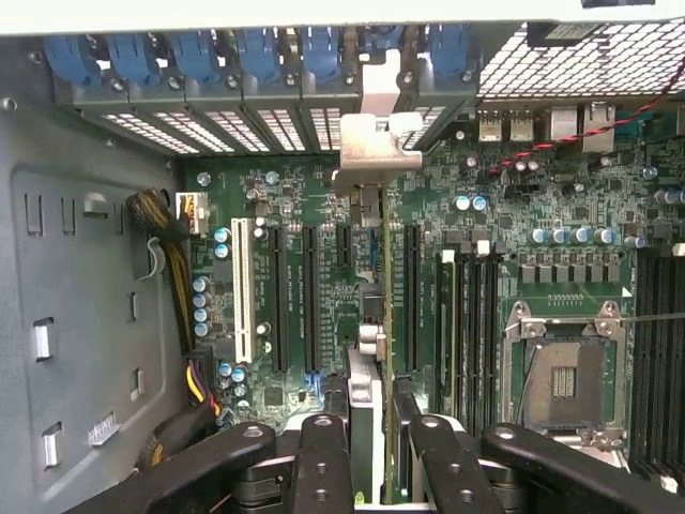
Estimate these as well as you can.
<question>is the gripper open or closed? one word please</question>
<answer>closed</answer>
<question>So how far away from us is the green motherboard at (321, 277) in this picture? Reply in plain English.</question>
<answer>Relative to the camera, the green motherboard at (321, 277) sits at a depth of 26 centimetres.</answer>
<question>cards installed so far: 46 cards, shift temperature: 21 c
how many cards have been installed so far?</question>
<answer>46 cards</answer>
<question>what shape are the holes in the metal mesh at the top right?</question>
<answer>roughly hexagonal, like honeycomb</answer>
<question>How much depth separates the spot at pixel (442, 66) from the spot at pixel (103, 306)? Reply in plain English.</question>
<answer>The depth of the spot at pixel (103, 306) exceeds that of the spot at pixel (442, 66) by 4 centimetres.</answer>
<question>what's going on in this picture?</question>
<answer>a black gripper is reaching into an open computer case and holding a card with a metal bracket edge-on over a green motherboard.</answer>
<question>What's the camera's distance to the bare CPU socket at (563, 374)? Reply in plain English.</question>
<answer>The bare CPU socket at (563, 374) lies at roughly 26 centimetres from the camera.</answer>
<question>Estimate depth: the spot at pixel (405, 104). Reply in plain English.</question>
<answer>From the lens, the spot at pixel (405, 104) is about 16 centimetres away.</answer>
